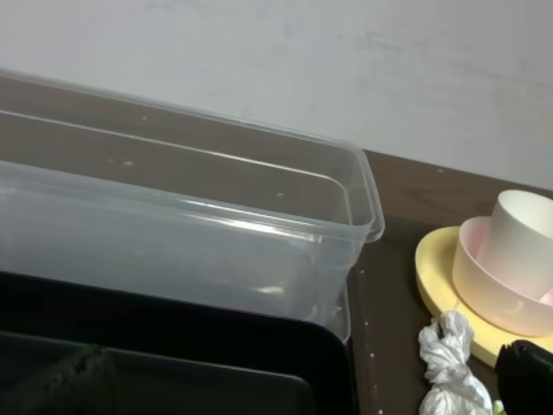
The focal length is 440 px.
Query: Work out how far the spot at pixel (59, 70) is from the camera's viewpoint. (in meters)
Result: The spot at pixel (59, 70) sits about 0.598 m away.
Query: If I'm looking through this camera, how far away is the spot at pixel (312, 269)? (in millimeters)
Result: 273 mm or so.
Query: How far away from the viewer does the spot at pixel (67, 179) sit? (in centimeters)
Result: Approximately 23.8 cm.
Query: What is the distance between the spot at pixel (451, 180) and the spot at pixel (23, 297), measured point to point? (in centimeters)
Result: I get 51.2 cm.
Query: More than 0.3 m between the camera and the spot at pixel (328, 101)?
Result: yes
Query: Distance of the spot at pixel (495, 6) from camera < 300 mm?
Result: no
